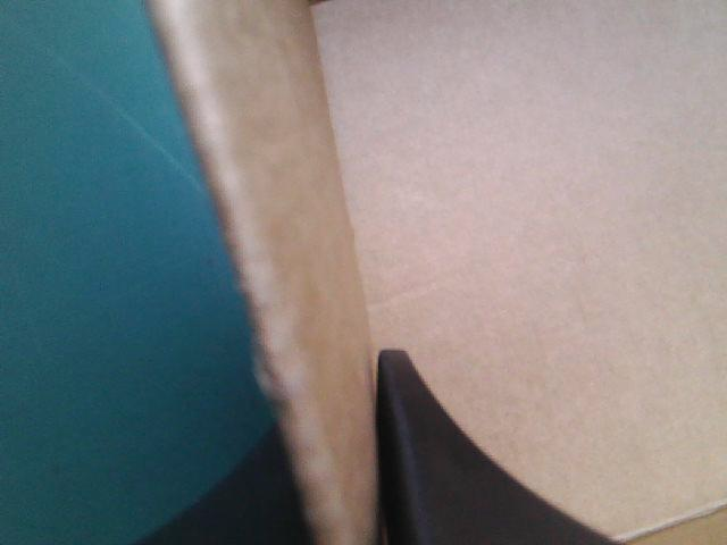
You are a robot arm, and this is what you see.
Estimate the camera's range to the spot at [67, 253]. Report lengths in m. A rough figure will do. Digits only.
0.22
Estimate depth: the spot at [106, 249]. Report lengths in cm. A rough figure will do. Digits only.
22
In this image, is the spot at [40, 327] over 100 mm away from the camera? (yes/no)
Yes
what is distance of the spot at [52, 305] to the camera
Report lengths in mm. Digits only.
216
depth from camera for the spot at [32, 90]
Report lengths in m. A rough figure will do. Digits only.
0.22
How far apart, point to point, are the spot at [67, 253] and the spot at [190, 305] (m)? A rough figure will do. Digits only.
0.05
